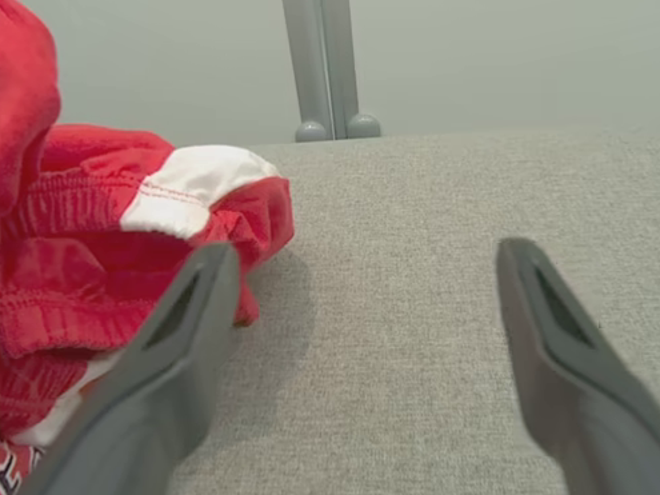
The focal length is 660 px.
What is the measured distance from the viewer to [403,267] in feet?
1.01

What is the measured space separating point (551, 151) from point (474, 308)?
6.22 inches

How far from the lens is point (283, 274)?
311 mm

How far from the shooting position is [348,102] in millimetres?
642

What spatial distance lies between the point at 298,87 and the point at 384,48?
9.2cm

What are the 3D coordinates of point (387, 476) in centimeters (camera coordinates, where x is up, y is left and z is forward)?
(-7.5, -1.9, 22.1)

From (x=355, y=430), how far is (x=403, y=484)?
26mm

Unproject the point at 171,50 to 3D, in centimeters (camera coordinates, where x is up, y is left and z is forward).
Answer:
(19.2, 15.5, 63.2)

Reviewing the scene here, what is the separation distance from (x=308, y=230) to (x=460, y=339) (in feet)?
0.36

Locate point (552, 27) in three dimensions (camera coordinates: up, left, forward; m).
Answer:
(0.211, -0.214, 0.616)

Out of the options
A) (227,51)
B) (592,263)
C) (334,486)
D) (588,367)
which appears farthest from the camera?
(227,51)

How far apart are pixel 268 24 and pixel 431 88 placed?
0.562 feet

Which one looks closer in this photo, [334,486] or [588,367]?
[588,367]

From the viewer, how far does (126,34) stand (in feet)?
2.06

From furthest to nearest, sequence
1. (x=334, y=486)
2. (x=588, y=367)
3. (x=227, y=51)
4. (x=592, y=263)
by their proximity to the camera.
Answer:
(x=227, y=51)
(x=592, y=263)
(x=334, y=486)
(x=588, y=367)

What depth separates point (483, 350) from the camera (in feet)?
0.86

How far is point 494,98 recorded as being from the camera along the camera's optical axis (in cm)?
65.2

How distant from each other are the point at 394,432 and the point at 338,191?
17.4 centimetres

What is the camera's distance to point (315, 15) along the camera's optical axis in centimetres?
60.3

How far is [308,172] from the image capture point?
0.40 meters

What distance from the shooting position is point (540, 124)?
2.186 ft
